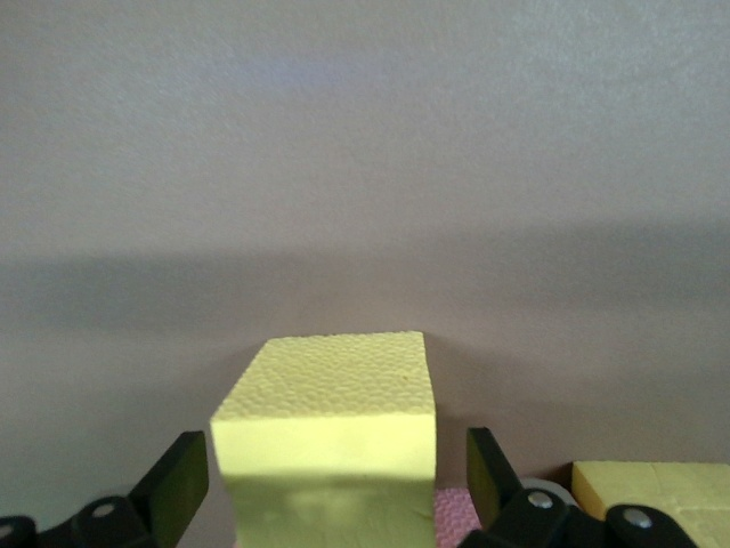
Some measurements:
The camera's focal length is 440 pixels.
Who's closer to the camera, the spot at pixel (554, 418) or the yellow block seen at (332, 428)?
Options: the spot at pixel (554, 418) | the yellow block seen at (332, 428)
the yellow block seen at (332, 428)
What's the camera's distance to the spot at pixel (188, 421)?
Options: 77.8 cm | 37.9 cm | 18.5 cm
18.5 cm
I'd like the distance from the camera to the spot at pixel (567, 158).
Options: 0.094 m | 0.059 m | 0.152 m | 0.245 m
0.152 m
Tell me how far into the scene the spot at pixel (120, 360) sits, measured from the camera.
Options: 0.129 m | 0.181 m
0.181 m
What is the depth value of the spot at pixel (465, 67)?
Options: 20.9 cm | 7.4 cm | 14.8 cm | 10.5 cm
14.8 cm
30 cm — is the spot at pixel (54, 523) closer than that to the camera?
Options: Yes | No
Yes
